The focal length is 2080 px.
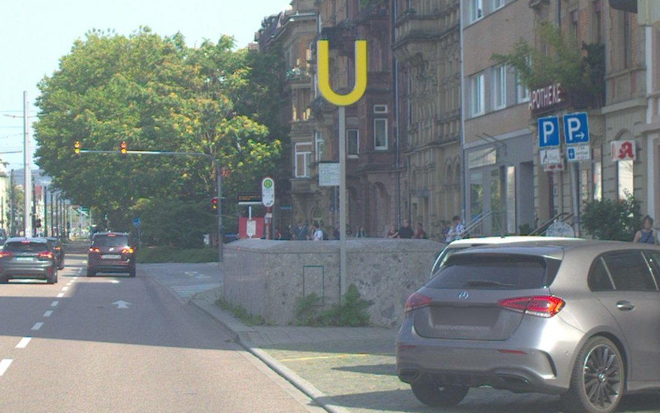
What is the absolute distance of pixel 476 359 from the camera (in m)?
16.5

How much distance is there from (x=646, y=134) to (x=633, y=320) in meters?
38.5

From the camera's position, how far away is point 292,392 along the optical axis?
1981 centimetres

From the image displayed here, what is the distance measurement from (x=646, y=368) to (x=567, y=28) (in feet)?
132

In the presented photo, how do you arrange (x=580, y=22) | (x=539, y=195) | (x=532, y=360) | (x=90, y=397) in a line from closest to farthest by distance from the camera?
1. (x=532, y=360)
2. (x=90, y=397)
3. (x=580, y=22)
4. (x=539, y=195)

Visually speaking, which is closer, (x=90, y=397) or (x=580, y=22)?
(x=90, y=397)

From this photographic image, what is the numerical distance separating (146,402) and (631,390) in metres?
4.40

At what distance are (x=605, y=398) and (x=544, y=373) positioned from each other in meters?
0.63

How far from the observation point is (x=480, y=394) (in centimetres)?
1774

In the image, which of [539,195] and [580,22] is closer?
[580,22]

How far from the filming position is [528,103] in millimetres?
70521

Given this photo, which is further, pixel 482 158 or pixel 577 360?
pixel 482 158

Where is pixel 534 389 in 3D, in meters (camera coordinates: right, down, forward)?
(1.61, 1.43, 16.40)

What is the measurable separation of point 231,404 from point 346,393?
1.67 m

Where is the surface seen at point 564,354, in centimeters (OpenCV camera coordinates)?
(183, 115, 1630)

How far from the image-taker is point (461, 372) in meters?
16.7

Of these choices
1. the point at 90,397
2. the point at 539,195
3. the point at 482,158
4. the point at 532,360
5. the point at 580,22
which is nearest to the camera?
the point at 532,360

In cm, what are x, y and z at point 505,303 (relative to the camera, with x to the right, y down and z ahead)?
(140, 77, 1665)

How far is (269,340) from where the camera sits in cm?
2895

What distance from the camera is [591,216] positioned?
6123 centimetres

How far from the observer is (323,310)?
32.6 meters

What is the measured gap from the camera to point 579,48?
56.9 meters

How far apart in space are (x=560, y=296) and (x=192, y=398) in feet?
13.5
